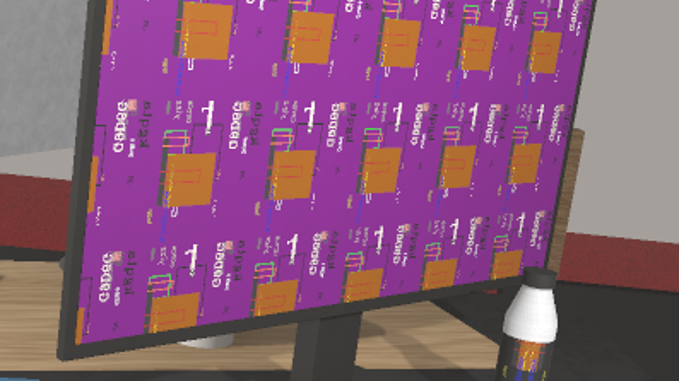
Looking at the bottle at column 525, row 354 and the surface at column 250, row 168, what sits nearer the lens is the surface at column 250, row 168.
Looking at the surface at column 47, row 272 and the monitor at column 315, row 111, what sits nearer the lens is the monitor at column 315, row 111.
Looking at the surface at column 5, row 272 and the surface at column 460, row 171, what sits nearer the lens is the surface at column 460, row 171.
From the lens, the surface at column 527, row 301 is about 109.9 centimetres away.
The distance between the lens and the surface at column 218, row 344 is 122.8 centimetres.
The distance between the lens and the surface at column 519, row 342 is 109.9 centimetres.
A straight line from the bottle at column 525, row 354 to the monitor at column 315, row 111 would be 30.2 centimetres long.
